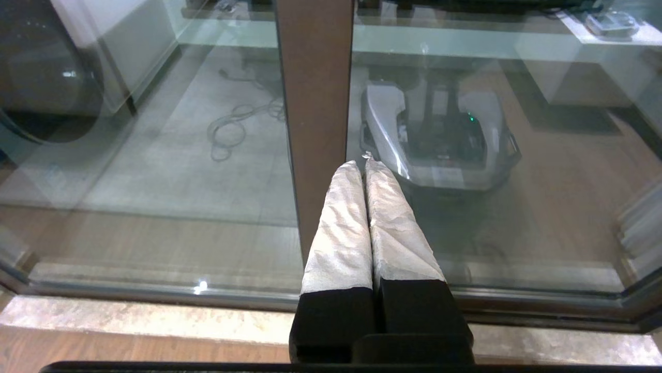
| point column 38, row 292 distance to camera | 0.765 m. |
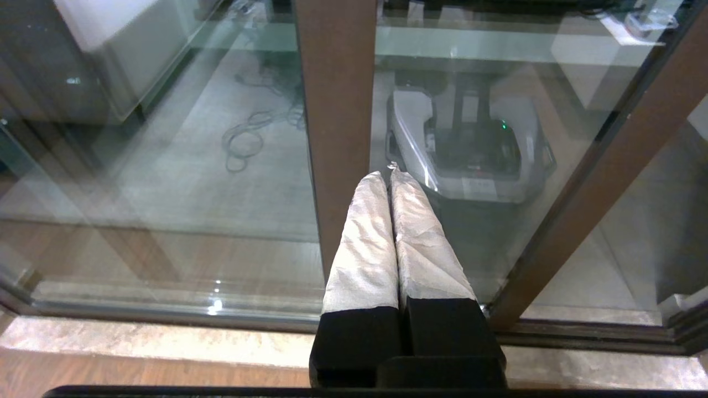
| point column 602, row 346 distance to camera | 0.713 m. |
